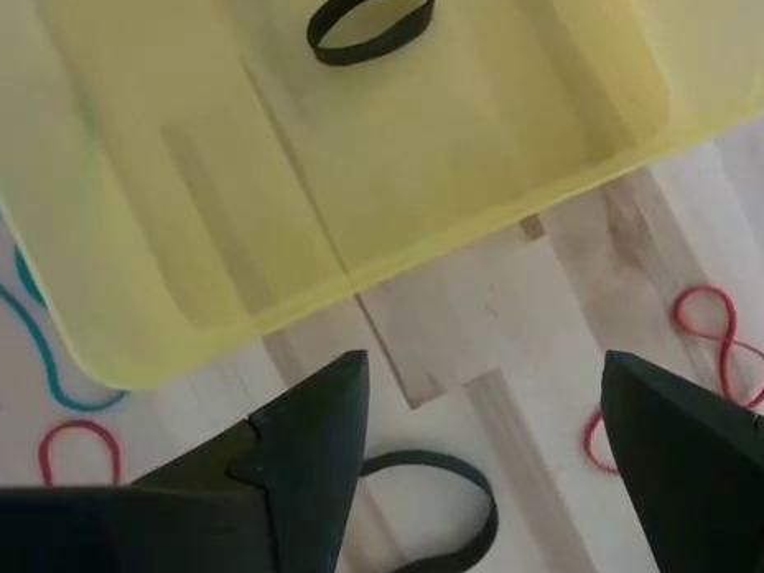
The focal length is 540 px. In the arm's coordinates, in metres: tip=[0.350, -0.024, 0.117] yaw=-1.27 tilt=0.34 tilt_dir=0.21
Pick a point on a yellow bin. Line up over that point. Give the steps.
Yellow bin: at (226, 177)
Where the gripper would land: (460, 327)
Gap right in the image ≈ -0.099 m
Gap up in the image ≈ 0.063 m
Image right, in the arm's axes = (cos(yaw), sin(yaw)) = (cos(-1.27), sin(-1.27)) = (0.296, -0.955)
Image up, in the arm's axes = (-sin(yaw), cos(yaw)) = (0.955, 0.296)
Move = gap right × image right + gap up × image up = -0.099 × (0.296, -0.955) + 0.063 × (0.955, 0.296) = (0.031, 0.113) m
Target = tip + move = (0.350, -0.024) + (0.031, 0.113) = (0.381, 0.089) m
Distance to move = √(0.031² + 0.113²) = 0.117 m
Lined up before the move (within 0.02 m)? 0.117 ≥ 0.02, so no
